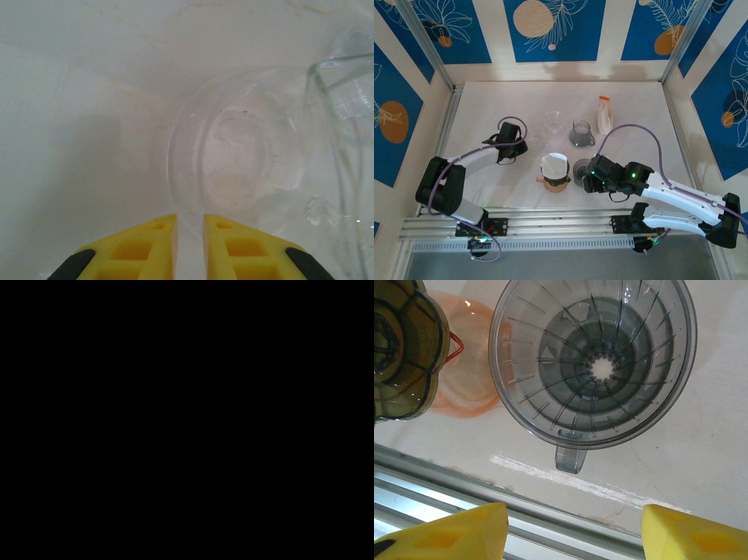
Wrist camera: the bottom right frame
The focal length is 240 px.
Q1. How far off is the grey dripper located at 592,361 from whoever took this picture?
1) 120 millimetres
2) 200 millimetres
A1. 2

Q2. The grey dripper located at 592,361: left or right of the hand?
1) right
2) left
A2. 1

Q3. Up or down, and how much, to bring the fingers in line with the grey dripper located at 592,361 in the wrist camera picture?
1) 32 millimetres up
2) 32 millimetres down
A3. 1

